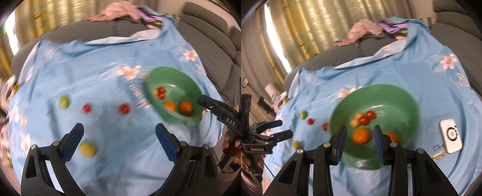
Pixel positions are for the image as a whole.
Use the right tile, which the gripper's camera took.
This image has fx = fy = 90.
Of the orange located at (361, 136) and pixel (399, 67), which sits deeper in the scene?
Pixel (399, 67)
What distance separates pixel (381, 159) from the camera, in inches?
Around 2.7 inches
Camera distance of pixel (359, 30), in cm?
Around 48.7 centimeters
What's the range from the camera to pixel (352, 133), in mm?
Around 248 millimeters
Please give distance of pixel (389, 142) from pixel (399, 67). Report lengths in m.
Around 0.465 meters
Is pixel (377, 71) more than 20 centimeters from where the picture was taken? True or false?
True
